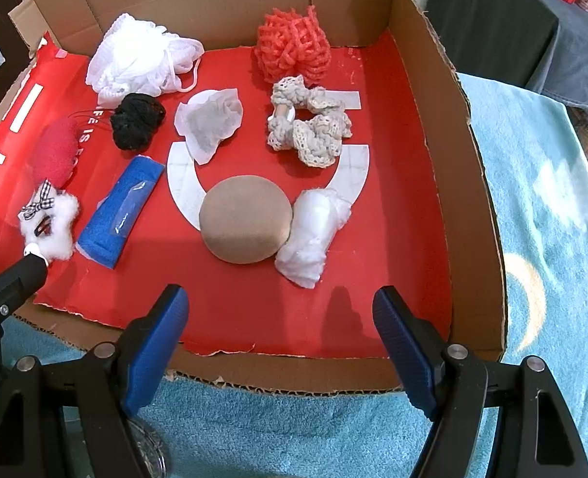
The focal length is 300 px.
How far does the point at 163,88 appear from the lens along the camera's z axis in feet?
0.650

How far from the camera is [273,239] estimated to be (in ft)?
0.523

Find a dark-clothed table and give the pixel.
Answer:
(538, 22)

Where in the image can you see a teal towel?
(538, 241)

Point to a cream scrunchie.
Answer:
[310, 124]

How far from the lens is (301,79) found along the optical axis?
0.183m

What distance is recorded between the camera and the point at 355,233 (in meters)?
0.169

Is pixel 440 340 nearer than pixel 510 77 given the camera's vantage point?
Yes

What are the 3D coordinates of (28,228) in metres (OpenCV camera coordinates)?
(-0.196, -0.002, 0.157)

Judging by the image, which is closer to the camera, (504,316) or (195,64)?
(504,316)

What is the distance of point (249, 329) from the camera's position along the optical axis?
0.494ft

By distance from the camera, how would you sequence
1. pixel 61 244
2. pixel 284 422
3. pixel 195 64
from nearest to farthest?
pixel 284 422 < pixel 61 244 < pixel 195 64

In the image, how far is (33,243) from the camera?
0.155m

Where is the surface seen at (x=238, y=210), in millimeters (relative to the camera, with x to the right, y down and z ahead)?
(-31, -16, 167)

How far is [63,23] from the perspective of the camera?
6.93 inches

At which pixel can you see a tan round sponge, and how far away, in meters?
(245, 219), 0.164 meters

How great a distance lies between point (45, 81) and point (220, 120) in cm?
22.6

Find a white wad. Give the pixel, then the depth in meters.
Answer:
[313, 233], 0.146 meters

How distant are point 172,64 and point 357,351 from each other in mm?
230

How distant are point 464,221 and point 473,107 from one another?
168 millimetres

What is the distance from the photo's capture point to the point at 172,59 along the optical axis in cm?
18.6

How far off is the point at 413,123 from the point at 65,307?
0.810ft
